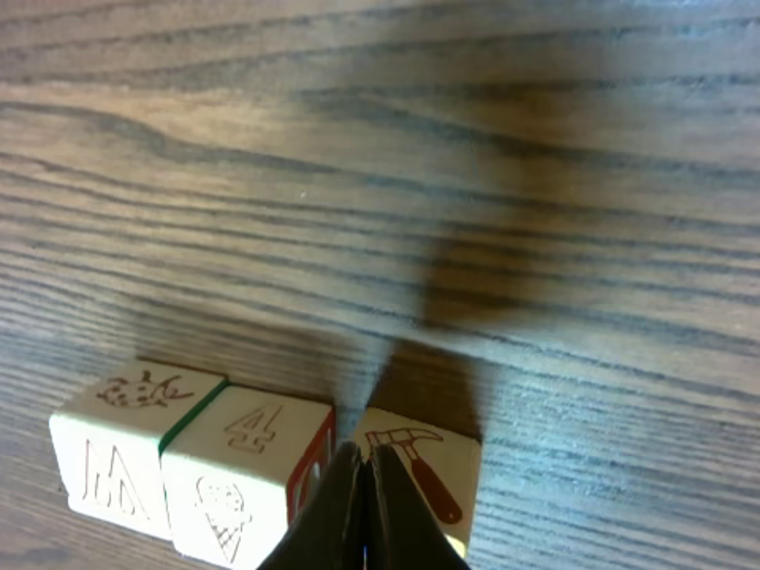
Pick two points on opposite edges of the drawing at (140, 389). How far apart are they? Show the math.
Physical size: about 1.8 cm
Endpoints: (98, 392), (174, 387)
Apparent size = sqrt((174 - 98)^2 + (392 - 387)^2) = 76 px
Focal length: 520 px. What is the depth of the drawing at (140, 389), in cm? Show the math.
Distance from the camera = focal length * physical size / apparent size = 520 * 1.8 / 76 = 12.3 cm
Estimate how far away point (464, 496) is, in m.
0.103
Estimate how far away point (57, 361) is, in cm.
15.5
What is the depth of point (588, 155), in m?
0.094
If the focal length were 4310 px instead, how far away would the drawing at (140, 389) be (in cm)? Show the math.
Distance from the camera = focal length * physical size / apparent size = 4310 * 1.8 / 76 = 102.1 cm
